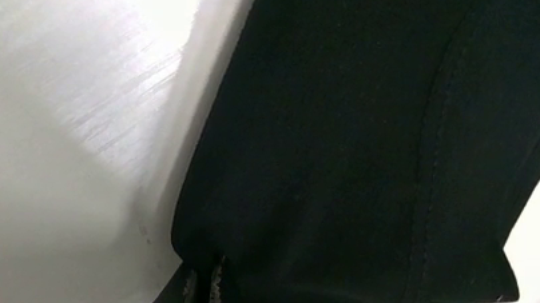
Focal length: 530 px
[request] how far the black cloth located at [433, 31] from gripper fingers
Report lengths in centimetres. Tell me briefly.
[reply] The distance from the fingertips to the black cloth located at [433, 31] is 9.7 cm.
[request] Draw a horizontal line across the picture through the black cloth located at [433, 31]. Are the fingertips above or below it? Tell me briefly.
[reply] The fingertips appear below the black cloth located at [433, 31] in the picture.
